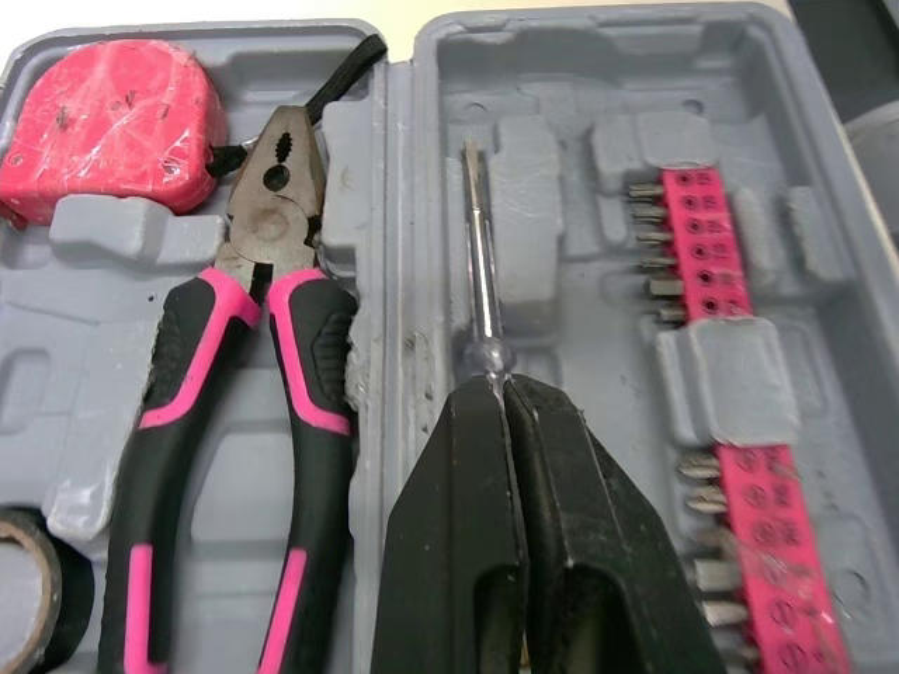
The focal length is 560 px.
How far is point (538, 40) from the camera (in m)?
0.171
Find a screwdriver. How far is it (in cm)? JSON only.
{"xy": [523, 532], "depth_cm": 6.3}
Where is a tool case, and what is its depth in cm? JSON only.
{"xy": [585, 98], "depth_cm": 17.2}
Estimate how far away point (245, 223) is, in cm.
15.0
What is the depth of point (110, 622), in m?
0.111
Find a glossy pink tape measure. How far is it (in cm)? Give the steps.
Location: (122, 120)
Opposite edges: (14, 138), (225, 120)
Span in pixels = sqrt((225 - 14)**2 + (138 - 120)**2) = 212 px
Actual span ~ 6.0 cm
Depth = focal length * actual span / span in pixels = 560 * 6.0 / 212 = 15.8 cm
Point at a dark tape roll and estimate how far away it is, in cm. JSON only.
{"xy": [66, 575], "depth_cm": 12.0}
